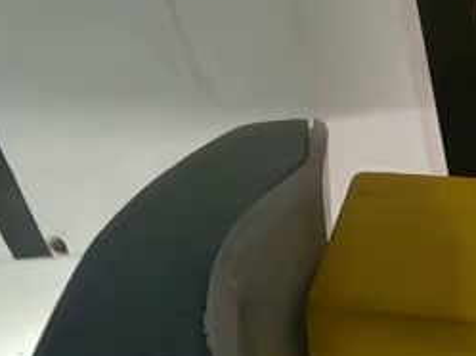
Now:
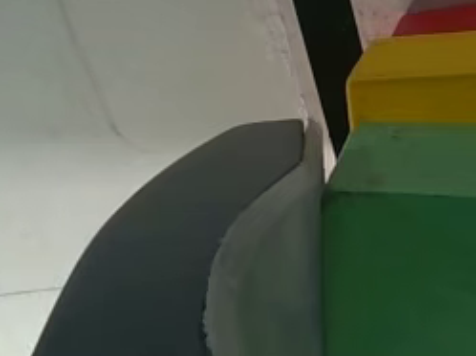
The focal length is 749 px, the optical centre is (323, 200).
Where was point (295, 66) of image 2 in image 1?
[405, 33]
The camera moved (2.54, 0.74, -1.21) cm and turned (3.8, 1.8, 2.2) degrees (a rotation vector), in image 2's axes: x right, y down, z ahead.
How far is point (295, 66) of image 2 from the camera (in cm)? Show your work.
Same point in image 1: (405, 33)
Lens distortion: small
Corrected for the turn = (405, 33) rotated by (-3.8, -1.8, -2.2) degrees = (375, 82)
Disparity in x = 375 − 295 = 80 px
Pixels from centre = 375 − 323 = 52 px
Depth = (focal length × move right − pixels from centre × move ahead) / disparity = (749 × 2.54 − 52 × (-1.21)) / 80 = (1902.46 − (-62.92)) / 80 = 1965.38 / 80 = 24.6 cm
